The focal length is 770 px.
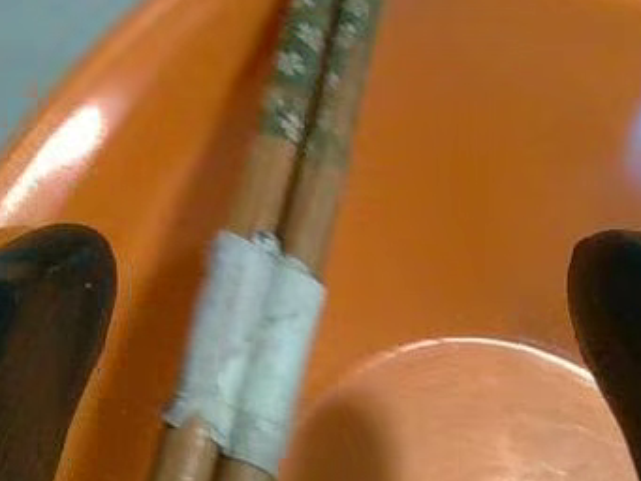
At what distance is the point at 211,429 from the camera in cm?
8.3

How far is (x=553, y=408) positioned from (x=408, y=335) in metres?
0.029

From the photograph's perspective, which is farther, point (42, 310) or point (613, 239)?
point (613, 239)

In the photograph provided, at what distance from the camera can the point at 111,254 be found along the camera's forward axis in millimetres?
97

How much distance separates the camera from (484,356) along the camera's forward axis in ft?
0.468

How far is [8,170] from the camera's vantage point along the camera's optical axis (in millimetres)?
97

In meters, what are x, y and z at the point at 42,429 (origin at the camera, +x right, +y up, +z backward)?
(-0.030, -0.020, -0.080)

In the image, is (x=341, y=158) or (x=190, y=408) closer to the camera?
(x=190, y=408)

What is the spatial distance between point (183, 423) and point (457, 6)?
0.088 meters

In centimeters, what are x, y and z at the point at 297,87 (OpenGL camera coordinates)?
(-0.3, 2.2, -10.8)

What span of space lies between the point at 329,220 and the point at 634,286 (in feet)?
0.127

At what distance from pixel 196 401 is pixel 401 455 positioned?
6.1 cm

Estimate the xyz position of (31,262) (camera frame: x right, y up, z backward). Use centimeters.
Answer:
(-3.1, -0.2, -8.0)

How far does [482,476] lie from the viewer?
13.5 centimetres

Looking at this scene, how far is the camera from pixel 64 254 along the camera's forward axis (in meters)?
0.085

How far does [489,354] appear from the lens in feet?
0.468

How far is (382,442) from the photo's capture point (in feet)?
0.445

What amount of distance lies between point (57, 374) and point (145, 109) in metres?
0.046

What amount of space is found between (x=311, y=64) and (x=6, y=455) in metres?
0.068

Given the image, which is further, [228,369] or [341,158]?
[341,158]

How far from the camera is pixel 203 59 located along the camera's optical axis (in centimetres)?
12.0
